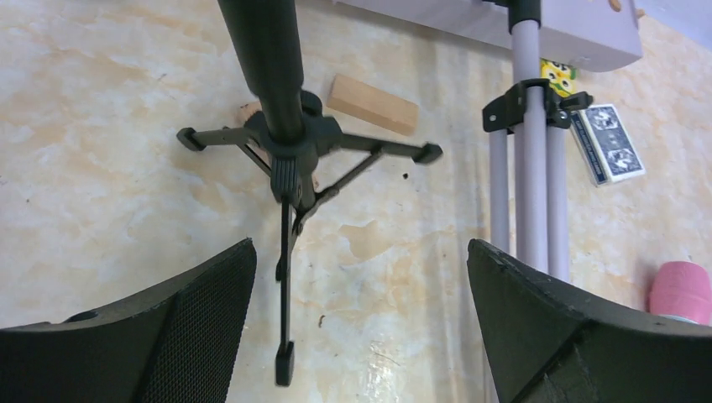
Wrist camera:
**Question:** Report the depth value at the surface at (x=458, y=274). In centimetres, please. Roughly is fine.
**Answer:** I'd estimate 29 centimetres.

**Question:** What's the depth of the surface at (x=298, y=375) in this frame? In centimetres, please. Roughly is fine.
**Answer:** Somewhere near 23 centimetres.

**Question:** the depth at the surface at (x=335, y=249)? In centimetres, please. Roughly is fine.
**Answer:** The camera is 26 centimetres from the surface at (x=335, y=249).

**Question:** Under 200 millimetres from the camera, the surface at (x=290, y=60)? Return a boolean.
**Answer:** true

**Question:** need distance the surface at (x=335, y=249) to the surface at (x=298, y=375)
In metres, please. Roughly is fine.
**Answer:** approx 0.08 metres

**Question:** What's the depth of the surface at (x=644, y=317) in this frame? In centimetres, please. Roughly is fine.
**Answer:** Roughly 7 centimetres from the viewpoint.

